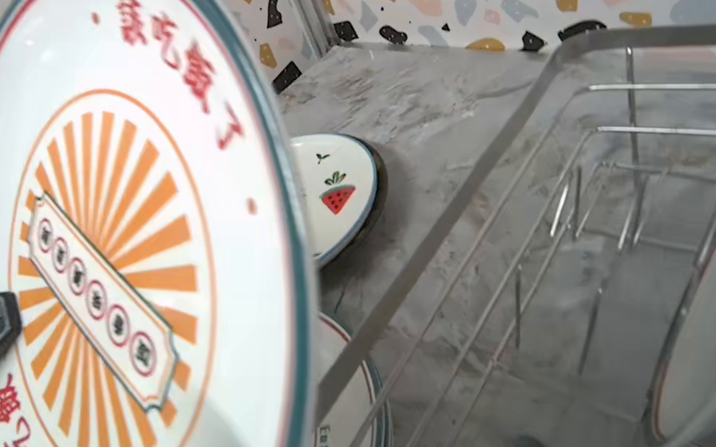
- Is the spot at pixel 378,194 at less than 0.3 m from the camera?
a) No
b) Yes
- a) No
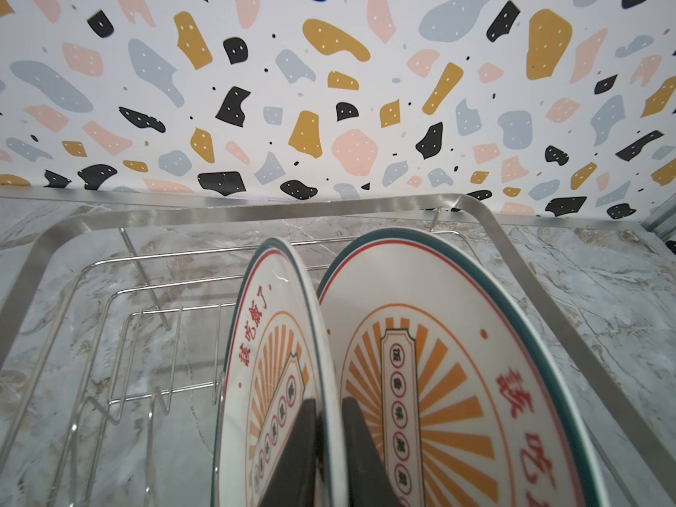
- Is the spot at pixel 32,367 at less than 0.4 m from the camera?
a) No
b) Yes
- b) Yes
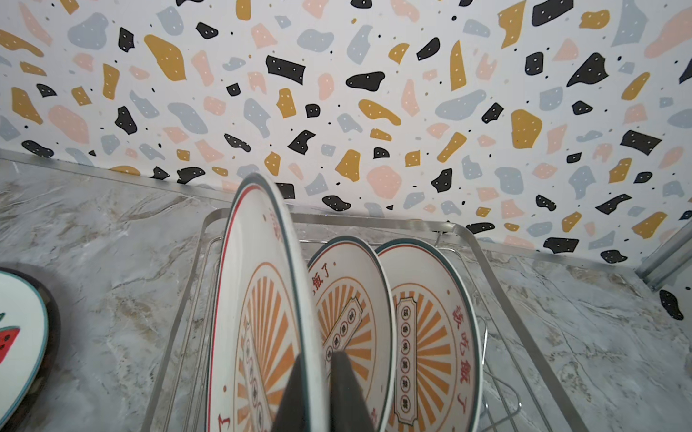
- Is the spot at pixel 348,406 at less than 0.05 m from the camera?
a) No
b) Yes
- a) No
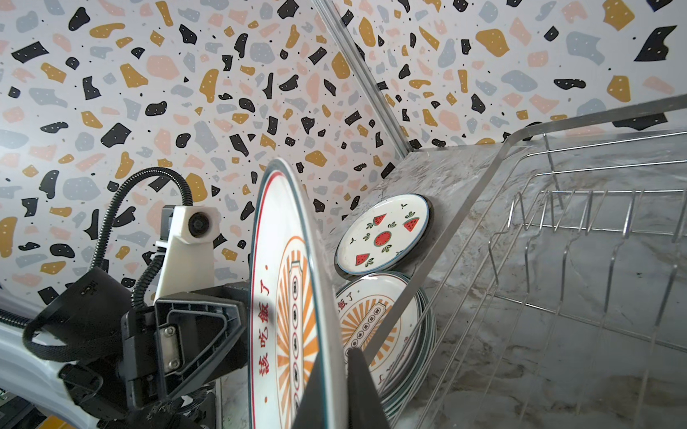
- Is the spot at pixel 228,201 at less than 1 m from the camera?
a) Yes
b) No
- a) Yes
